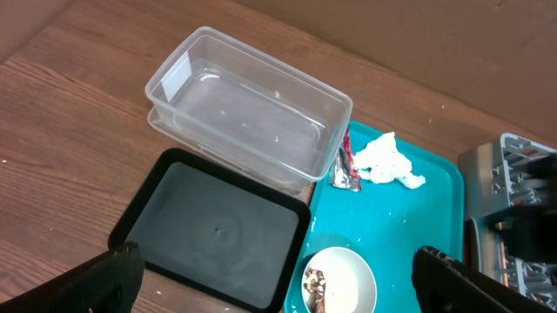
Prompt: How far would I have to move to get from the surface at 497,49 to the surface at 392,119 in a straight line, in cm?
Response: 24.6 cm

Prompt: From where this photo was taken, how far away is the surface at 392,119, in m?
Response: 0.649 m

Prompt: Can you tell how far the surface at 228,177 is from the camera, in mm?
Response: 503 mm

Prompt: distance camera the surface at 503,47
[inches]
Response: 22.6 in

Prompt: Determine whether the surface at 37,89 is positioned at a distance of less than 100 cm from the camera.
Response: yep

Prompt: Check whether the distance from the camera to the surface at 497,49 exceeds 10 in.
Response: yep

